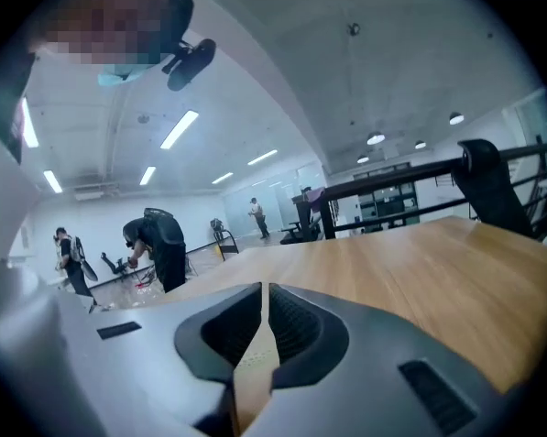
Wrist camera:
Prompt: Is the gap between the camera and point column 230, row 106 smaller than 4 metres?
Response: yes

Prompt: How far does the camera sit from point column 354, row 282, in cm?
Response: roughly 30 centimetres

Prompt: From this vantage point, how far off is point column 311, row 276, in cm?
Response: roughly 39 centimetres

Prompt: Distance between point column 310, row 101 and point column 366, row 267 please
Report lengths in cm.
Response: roughly 358 centimetres

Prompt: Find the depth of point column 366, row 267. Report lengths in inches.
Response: roughly 13 inches

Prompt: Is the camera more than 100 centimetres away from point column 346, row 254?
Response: no

